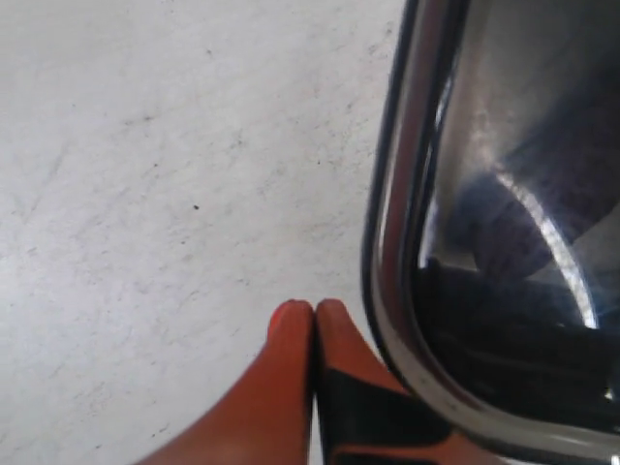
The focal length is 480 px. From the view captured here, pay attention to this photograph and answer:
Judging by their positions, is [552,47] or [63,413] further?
[63,413]

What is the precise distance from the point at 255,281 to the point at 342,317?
7.1cm

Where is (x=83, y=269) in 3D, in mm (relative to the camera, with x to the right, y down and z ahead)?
(-79, 21, 170)

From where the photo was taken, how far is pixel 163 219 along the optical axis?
16.7 centimetres

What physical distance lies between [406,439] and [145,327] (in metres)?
0.132

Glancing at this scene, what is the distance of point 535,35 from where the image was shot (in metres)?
0.153

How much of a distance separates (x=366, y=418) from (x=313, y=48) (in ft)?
0.395

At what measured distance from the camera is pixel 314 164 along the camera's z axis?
16.3 cm

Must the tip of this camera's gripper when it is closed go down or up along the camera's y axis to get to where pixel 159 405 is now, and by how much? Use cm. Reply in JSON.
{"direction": "down", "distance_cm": 4.0}

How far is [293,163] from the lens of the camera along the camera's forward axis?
0.534 ft

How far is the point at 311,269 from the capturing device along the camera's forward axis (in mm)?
169

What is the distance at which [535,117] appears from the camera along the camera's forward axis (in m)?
0.157

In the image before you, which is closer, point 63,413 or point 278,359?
point 278,359

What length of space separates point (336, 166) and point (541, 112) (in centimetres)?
6.8

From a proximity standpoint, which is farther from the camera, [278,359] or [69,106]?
[69,106]

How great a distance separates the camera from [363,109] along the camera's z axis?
0.159 metres

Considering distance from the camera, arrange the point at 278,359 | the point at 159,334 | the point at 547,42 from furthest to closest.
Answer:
the point at 159,334 → the point at 547,42 → the point at 278,359

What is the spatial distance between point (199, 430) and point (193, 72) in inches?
4.79

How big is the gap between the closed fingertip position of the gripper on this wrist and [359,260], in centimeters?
5.3

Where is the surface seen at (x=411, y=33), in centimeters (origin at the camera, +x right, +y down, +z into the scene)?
(3.3, -5.7, 15.3)

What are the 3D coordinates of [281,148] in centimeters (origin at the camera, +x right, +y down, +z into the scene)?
(-0.9, -2.1, 16.2)

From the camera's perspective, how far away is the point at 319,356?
9.7 cm

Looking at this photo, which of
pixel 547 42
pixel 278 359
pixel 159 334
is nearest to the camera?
pixel 278 359

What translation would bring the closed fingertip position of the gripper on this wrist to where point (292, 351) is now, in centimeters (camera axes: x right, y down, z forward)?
(-0.5, -0.5, -3.0)

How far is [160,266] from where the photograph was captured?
0.556 ft

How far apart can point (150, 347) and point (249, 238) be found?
5.5cm

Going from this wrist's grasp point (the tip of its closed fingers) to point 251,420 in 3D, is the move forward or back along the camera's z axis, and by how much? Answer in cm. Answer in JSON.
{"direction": "back", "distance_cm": 5.1}
